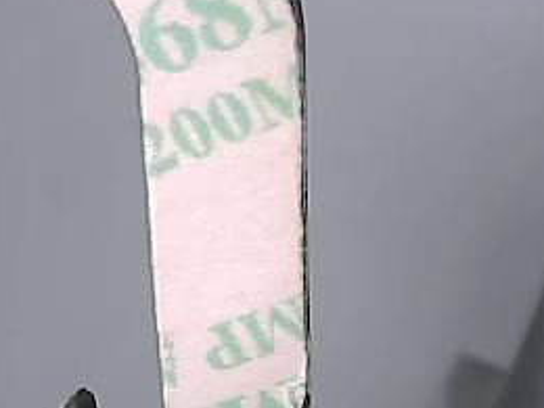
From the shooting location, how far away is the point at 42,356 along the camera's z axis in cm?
25.7

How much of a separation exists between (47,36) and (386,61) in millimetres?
58

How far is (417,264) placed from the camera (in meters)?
0.223

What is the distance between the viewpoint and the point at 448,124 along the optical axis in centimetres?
21.4

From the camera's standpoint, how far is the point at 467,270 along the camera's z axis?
22.0 centimetres

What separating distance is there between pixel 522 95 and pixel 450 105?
0.011 metres

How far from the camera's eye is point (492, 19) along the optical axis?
0.677 feet

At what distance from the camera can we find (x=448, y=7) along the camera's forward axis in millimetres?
208

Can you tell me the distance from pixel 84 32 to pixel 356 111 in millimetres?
47

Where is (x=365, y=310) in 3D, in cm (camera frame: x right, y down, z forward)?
(1.5, 1.7, 22.9)

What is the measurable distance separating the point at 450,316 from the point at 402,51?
0.042 metres

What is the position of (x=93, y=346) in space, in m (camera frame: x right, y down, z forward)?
(-0.031, 0.025, 0.252)

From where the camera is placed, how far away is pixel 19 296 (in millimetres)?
254

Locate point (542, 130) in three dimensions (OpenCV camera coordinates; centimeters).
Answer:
(3.9, -1.1, 20.9)

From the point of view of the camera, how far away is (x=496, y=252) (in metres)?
0.218

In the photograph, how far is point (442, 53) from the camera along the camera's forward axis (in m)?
0.211
